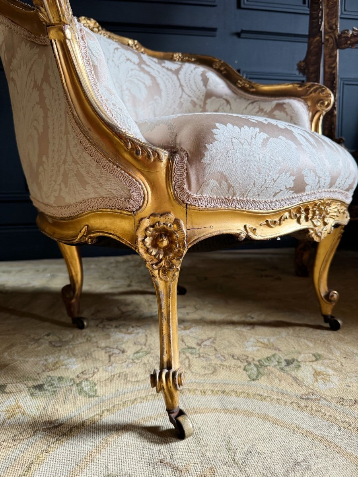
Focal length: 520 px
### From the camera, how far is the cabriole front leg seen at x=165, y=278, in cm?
I'd estimate 79.4 cm.

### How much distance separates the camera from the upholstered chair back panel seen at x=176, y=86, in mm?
Somewhere near 1241 mm.

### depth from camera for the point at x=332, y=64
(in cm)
149.0 cm.

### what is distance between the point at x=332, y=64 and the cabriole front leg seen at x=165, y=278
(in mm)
Roughly 1009 mm.

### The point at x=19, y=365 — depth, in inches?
Roughly 37.5 in.

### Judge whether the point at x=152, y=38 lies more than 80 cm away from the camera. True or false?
True.

